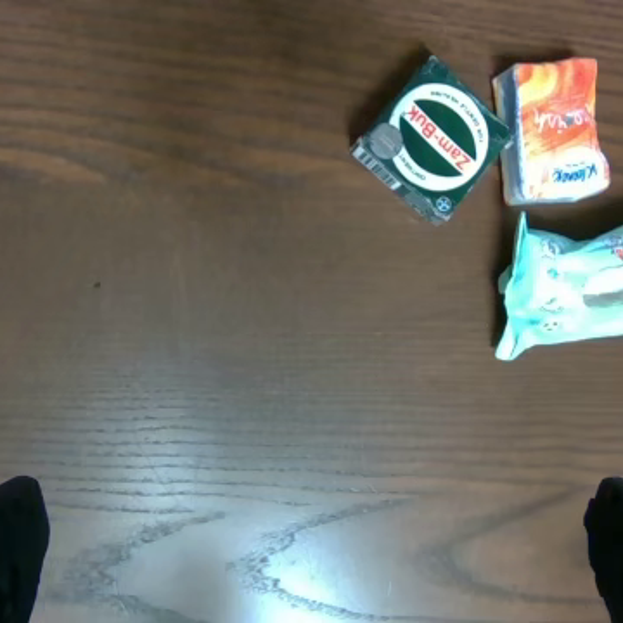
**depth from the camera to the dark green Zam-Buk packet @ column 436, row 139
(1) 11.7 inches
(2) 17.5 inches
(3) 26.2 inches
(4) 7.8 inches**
(1) 11.7 inches

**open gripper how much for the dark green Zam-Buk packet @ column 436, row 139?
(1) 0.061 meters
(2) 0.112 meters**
(1) 0.061 meters

